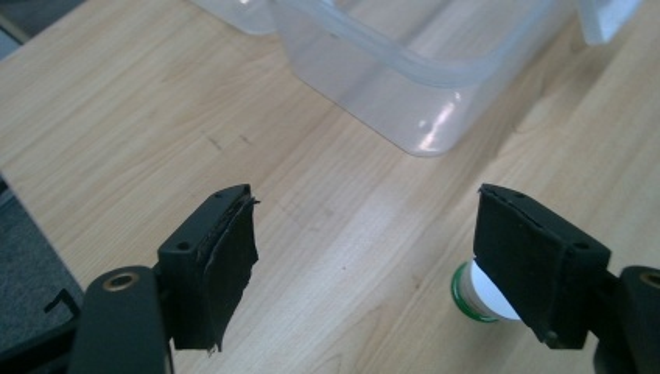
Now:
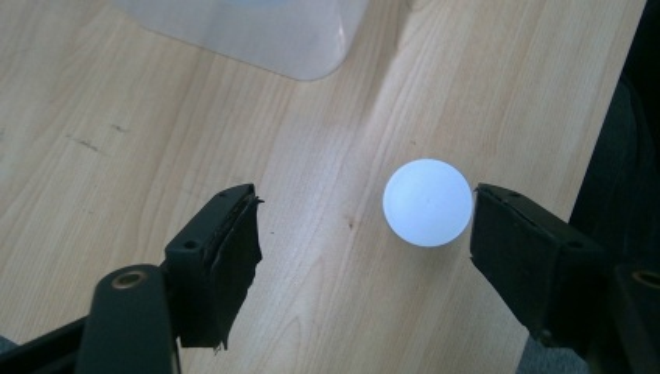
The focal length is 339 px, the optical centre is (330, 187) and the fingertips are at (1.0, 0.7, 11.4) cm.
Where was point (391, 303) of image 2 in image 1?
[435, 372]
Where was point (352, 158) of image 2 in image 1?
[435, 228]
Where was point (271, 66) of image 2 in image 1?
[387, 134]
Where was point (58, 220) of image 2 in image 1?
[163, 192]
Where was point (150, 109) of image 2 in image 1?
[276, 134]
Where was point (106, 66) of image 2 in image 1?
[255, 92]
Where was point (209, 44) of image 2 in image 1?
[343, 102]
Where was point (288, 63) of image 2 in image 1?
[402, 136]
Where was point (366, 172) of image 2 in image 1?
[444, 244]
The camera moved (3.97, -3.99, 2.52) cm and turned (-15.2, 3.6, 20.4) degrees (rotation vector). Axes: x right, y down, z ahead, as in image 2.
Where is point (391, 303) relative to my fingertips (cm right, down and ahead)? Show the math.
In image 1: (435, 372)
Lens distortion: small
Corrected for the turn = (435, 372) rotated by (15.2, -3.6, -20.4) degrees = (441, 229)
Shift in y = 229 − 303 = -74 px
Pixels from centre = 229 − 187 = 42 px
Depth = (focal length × move down − pixels from centre × move ahead) ÷ shift = (339 × (-3.99) − 42 × 2.52) ÷ (-74) = (-1352.61 − 105.84) ÷ (-74) = -1458.45 ÷ (-74) = 19.7 cm
Right of the camera = (x − centre x) × depth ÷ focal length = (391 − 330) × 19.7 ÷ 339 = 3.5 cm
Down from the camera = (y − centre y) × depth ÷ focal length = (303 − 187) × 19.7 ÷ 339 = 6.7 cm
Offset = (right, down, depth) − fingertips = (3.5, 6.7, 19.7) − (1.0, 0.7, 11.4) = (2.5, 6.0, 8.3) cm
Between the fingers? no
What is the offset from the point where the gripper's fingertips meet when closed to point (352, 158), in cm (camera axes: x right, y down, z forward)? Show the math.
In image 1: (435, 228)
Lens distortion: small
Corrected for the turn = (435, 228) rotated by (15.2, -3.6, -20.4) degrees = (406, 104)
Shift in x = 406 − 352 = 54 px
Pixels from centre = 406 − 330 = 76 px
Depth = (focal length × move right − pixels from centre × move ahead) ÷ shift = (339 × 3.97 − 76 × 2.52) ÷ 54 = (1345.83 − 191.52) ÷ 54 = 1154.31 ÷ 54 = 21.4 cm
Right of the camera = (x − centre x) × depth ÷ focal length = (352 − 330) × 21.4 ÷ 339 = 1.4 cm
Down from the camera = (y − centre y) × depth ÷ focal length = (158 − 187) × 21.4 ÷ 339 = -1.8 cm
Offset = (right, down, depth) − fingertips = (1.4, -1.8, 21.4) − (1.0, 0.7, 11.4) = (0.4, -2.5, 10.0) cm
Between the fingers? no
